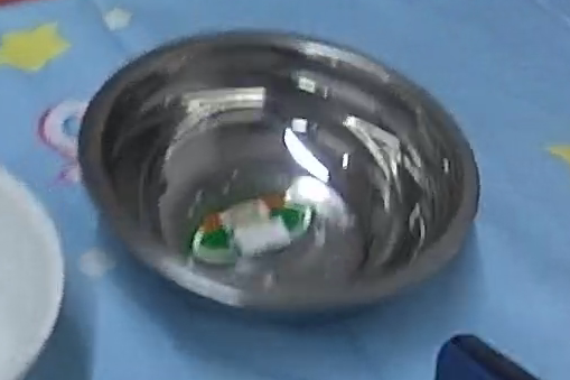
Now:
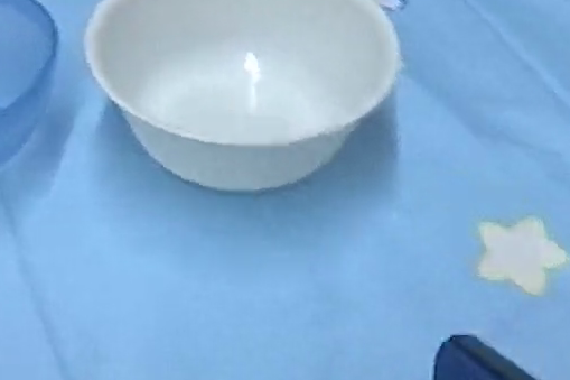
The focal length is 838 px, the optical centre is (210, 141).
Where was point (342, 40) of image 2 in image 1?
[14, 258]
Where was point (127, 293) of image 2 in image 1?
out of view
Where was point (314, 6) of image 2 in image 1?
out of view
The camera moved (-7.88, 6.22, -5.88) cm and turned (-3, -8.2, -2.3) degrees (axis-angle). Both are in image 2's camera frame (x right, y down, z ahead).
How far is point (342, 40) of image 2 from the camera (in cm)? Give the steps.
Match in image 1: (14, 258)
Lens distortion: small
With the camera's turn undone = (14, 258) rotated by (3, 8.2, 2.3) degrees = (134, 206)
Shift in x = 134 - 342 = -208 px
Pixels from centre = 134 - 210 = -76 px
Depth = (focal length * move right - pixels from centre * move ahead) / shift = (838 * (-7.88) - (-76) * (-5.88)) / (-208) = (-6603.44 - 446.88) / (-208) = -7050.32 / (-208) = 33.9 cm
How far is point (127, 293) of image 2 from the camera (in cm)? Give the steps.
Match in image 1: out of view, so can't triangulate
Estimated depth ~ 27.9 cm
